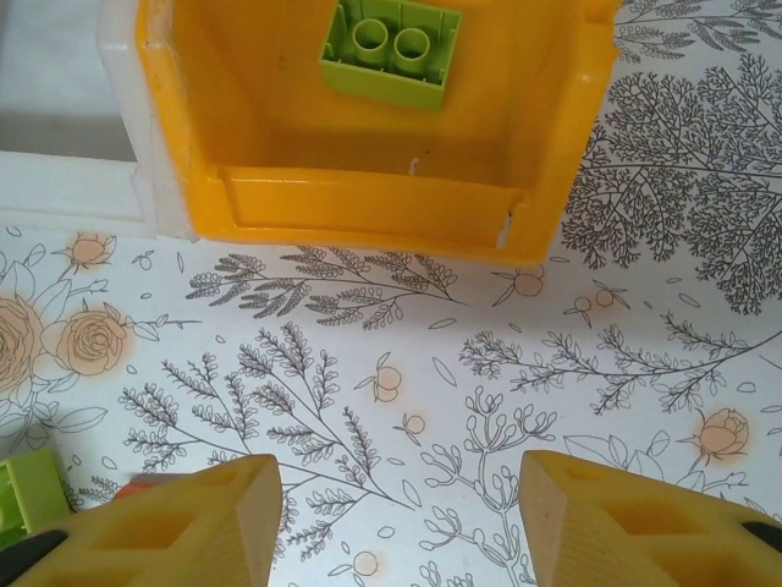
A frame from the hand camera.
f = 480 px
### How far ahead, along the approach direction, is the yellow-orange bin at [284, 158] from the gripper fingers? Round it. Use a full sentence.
Ignoring sideways offset, the yellow-orange bin is ahead of the fingertips along the gripper's axis by 13cm.

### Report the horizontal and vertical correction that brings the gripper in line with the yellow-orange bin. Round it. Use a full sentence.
The lateral and vertical move bringing the gripper in line with the yellow-orange bin is 4cm to the left and 4cm up.

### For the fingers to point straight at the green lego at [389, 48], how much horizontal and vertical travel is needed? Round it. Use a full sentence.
Pointing the fingers straight at the green lego at [389, 48] calls for a shift of 0cm to the left and 8cm up.

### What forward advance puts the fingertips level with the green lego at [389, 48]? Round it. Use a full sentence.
To be level with the green lego at [389, 48], the gripper must still advance 13cm.

